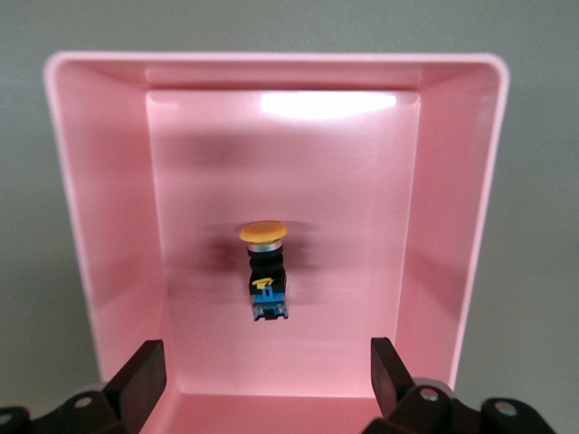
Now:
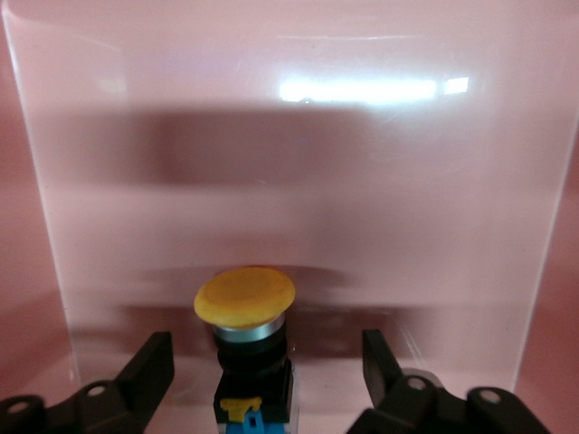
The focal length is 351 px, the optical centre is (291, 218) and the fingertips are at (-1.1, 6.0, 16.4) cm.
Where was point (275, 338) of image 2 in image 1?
[278, 251]
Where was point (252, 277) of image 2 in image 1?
[266, 225]
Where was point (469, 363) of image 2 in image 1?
[377, 269]
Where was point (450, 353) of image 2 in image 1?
[366, 264]
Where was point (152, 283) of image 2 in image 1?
[212, 232]
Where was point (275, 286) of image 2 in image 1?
[278, 227]
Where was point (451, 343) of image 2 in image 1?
[366, 258]
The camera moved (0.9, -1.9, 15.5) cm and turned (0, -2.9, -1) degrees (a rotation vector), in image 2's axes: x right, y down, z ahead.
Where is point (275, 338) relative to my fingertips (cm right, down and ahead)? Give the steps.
Same point in image 1: (278, 251)
Lens distortion: small
Without the rotation = (278, 251) rotated by (0, 2.9, 1) degrees = (295, 251)
Parallax in y = 251 - 338 = -87 px
Pixels from centre = 251 - 218 = 33 px
Depth = (focal length × move down - pixels from centre × move ahead) / parallax = (351 × (-1.9) - 33 × 15.5) / (-87) = (-666.9 - 511.5) / (-87) = -1178.4 / (-87) = 13.5 cm
Right of the camera = (x - centre x) × depth / focal length = (275 - 291) × 13.5 / 351 = -0.6 cm
Down from the camera = (y - centre y) × depth / focal length = (338 - 218) × 13.5 / 351 = 4.6 cm
Offset = (right, down, depth) - fingertips = (-0.6, 4.6, 13.5) - (-1.1, 6.0, 16.4) = (0.5, -1.4, -2.9) cm
Between the fingers? maybe
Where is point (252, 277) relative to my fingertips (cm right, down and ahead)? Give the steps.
Same point in image 1: (266, 225)
Lens distortion: small
Without the rotation = (266, 225) rotated by (0, 2.9, 1) degrees = (284, 225)
Parallax in y = 225 - 277 = -52 px
Pixels from centre = 225 - 218 = 7 px
Depth = (focal length × move down - pixels from centre × move ahead) / parallax = (351 × (-1.9) - 7 × 15.5) / (-52) = (-666.9 - 108.5) / (-52) = -775.4 / (-52) = 14.9 cm
Right of the camera = (x - centre x) × depth / focal length = (252 - 291) × 14.9 / 351 = -1.7 cm
Down from the camera = (y - centre y) × depth / focal length = (277 - 218) × 14.9 / 351 = 2.5 cm
Offset = (right, down, depth) - fingertips = (-1.7, 2.5, 14.9) - (-1.1, 6.0, 16.4) = (-0.6, -3.5, -1.5) cm
Between the fingers? no
